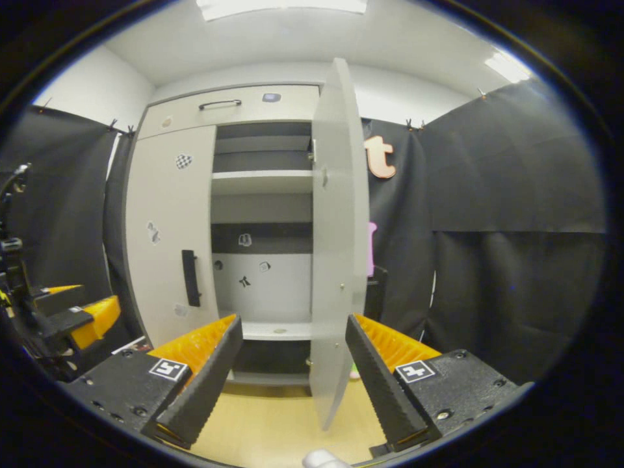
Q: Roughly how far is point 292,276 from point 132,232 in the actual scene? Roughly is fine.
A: 41 cm
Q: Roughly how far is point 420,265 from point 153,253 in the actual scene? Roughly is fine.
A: 88 cm
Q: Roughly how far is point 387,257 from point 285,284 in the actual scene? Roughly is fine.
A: 42 cm
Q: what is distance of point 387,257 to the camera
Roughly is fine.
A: 75 cm
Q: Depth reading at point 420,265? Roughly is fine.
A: 77 cm
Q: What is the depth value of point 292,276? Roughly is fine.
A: 54 cm
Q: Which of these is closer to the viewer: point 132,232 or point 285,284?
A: Point 132,232
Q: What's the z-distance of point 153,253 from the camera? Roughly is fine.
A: 29 cm
